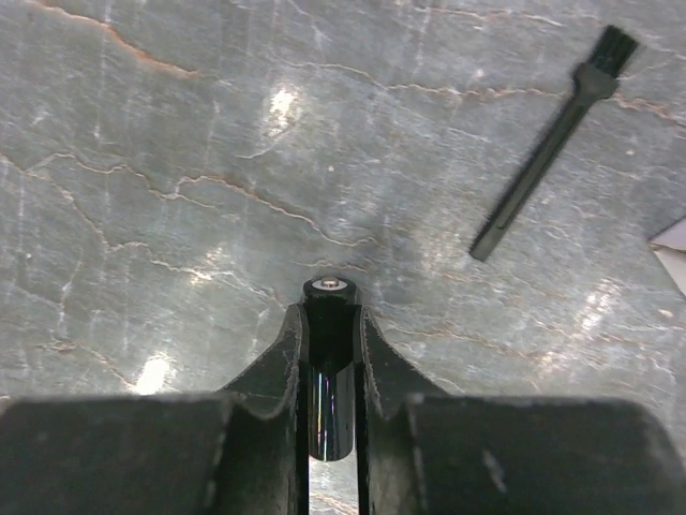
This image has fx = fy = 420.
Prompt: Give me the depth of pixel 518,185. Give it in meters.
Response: 0.138 m

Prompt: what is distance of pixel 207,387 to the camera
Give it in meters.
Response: 0.167 m

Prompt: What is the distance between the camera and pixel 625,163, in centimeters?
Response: 13.4 cm

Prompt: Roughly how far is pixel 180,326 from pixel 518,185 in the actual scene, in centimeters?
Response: 13.2 cm

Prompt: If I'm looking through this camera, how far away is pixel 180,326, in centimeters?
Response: 16.1 cm

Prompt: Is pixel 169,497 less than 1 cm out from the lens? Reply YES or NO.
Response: NO

